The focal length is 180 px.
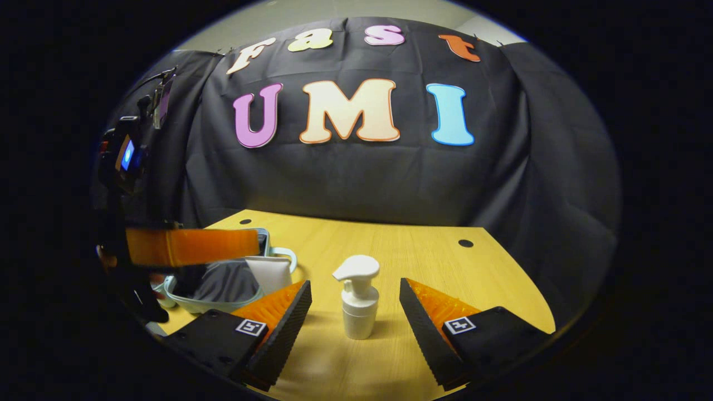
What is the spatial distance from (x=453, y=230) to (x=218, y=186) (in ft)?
3.758

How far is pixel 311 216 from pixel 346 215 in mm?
153

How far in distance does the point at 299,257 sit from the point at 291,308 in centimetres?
40.1

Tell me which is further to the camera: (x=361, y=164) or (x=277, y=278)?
(x=361, y=164)

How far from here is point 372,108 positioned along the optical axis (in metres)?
0.574

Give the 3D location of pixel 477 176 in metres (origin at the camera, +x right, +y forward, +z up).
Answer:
(0.486, 0.587, 0.135)

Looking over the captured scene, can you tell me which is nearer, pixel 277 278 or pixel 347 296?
pixel 347 296

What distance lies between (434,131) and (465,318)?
0.675 m

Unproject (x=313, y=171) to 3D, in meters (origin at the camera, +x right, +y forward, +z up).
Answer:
(-0.164, 0.659, 0.151)

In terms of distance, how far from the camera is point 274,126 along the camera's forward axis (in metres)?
0.591

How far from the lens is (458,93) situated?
1.686 feet

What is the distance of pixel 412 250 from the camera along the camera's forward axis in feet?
1.659

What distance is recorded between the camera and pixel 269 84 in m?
0.551

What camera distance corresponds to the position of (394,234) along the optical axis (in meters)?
0.609

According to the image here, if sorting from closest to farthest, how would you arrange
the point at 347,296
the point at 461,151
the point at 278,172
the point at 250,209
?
the point at 347,296 → the point at 461,151 → the point at 278,172 → the point at 250,209

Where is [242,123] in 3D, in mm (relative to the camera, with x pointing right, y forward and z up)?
(-513, 597, 422)

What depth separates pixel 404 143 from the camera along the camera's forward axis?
59.2 centimetres

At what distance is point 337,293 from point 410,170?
51.3 centimetres

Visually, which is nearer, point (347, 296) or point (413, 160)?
point (347, 296)

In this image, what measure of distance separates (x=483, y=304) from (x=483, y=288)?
0.199ft

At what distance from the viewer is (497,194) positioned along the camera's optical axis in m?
0.603

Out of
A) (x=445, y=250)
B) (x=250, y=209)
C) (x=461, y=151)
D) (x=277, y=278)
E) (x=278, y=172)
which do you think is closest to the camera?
(x=277, y=278)

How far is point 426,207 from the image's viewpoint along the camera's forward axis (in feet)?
2.135
